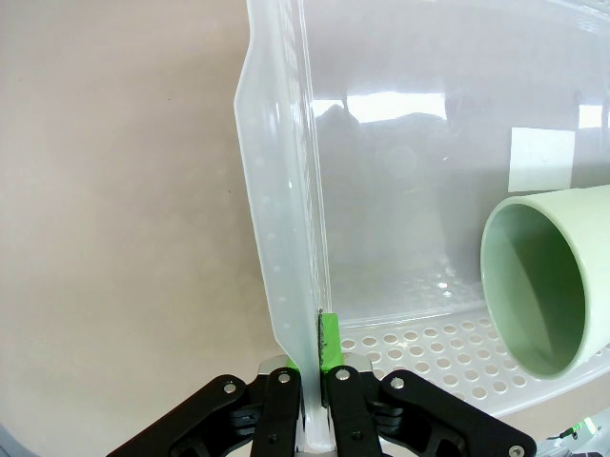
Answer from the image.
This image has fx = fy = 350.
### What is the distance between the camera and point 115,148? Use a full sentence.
The distance between the camera and point 115,148 comes out to 15.2 cm.

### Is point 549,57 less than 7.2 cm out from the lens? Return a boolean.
false

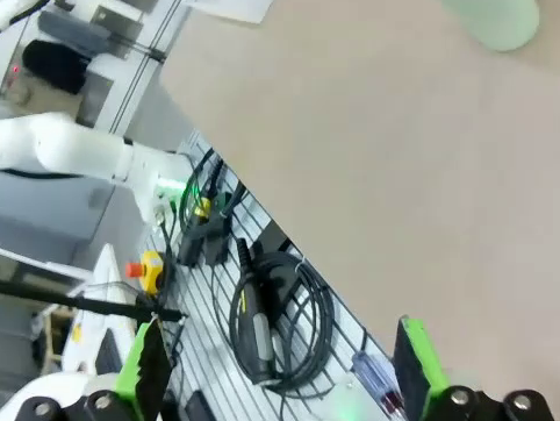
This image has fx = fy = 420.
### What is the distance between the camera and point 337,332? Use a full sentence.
The distance between the camera and point 337,332 comes out to 56.4 cm.

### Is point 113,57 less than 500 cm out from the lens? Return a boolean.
true

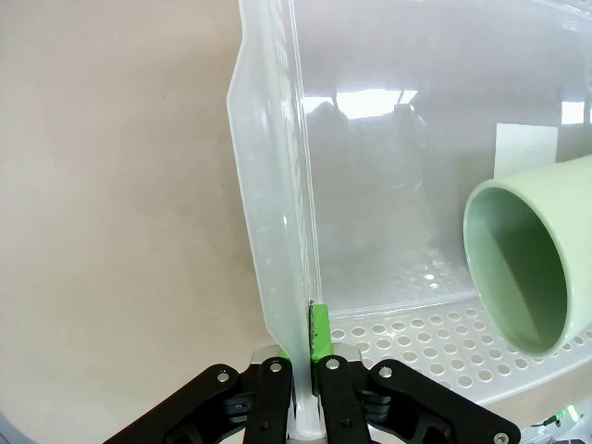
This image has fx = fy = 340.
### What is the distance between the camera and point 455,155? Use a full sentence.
The distance between the camera and point 455,155 comes out to 15.9 cm.

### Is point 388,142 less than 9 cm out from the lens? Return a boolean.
false

